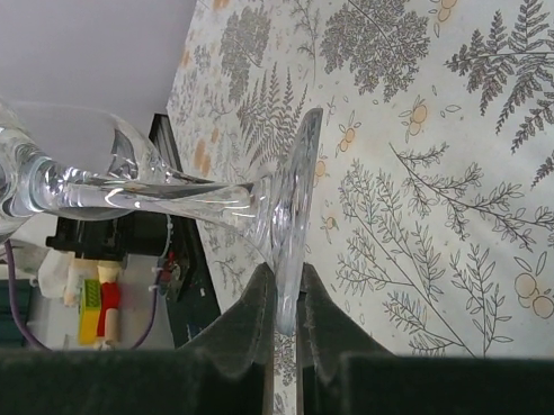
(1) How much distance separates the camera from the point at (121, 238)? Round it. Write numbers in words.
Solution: Fifty-seven centimetres
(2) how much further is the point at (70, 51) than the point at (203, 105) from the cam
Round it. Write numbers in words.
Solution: Thirteen centimetres
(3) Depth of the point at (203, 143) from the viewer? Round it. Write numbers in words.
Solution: Fifty-seven centimetres
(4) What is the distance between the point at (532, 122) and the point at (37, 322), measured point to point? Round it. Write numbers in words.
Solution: Three hundred centimetres
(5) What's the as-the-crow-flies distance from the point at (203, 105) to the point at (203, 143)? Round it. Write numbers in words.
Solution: Six centimetres
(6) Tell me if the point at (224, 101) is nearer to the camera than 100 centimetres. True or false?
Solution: True
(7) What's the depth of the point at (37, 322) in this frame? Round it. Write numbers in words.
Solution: Two hundred sixty-five centimetres
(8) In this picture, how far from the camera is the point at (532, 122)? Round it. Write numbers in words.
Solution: Eighteen centimetres
